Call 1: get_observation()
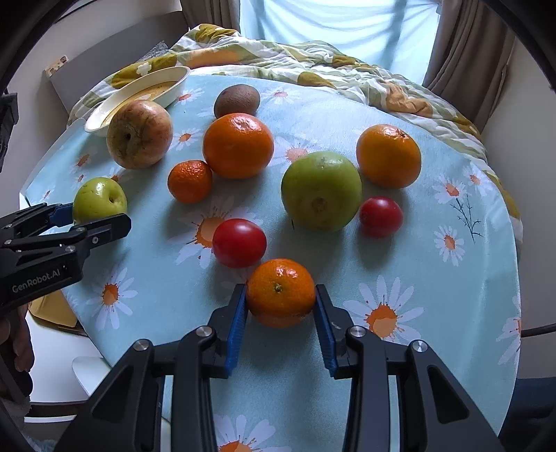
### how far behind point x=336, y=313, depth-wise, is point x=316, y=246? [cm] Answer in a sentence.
Point x=316, y=246 sits 6.0 cm further back.

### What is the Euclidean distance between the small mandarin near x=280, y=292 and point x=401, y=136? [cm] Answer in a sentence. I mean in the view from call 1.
It comes to 14.8 cm.

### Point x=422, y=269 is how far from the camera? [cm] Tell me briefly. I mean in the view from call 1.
Close to 13.7 cm.

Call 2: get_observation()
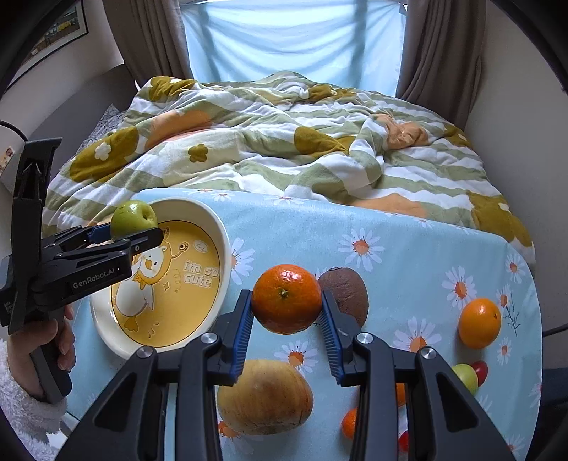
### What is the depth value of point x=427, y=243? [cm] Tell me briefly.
Maybe 23.8 cm.

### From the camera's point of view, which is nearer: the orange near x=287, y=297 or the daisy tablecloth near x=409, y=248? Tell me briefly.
The orange, I think.

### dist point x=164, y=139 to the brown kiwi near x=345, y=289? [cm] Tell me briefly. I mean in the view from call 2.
~79.2 cm

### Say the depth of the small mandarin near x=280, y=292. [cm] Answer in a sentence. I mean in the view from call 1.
That's 9.8 cm.

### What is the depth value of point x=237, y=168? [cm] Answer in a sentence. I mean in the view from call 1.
It's roughly 15.0 cm from the lens.

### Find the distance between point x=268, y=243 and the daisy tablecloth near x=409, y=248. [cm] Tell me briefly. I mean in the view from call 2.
Estimated: 17.1 cm.

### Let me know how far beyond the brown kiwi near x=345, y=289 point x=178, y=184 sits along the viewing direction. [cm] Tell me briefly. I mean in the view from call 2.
Around 41.5 cm, I think.

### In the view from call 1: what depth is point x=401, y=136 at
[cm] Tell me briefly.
13.5 cm, roughly.

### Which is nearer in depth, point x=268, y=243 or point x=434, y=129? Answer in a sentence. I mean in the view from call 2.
It looks like point x=268, y=243 is nearer.

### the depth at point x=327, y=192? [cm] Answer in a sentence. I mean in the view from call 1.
It's about 11.6 cm away.

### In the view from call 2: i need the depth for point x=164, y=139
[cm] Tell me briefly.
Approximately 64.2 cm.

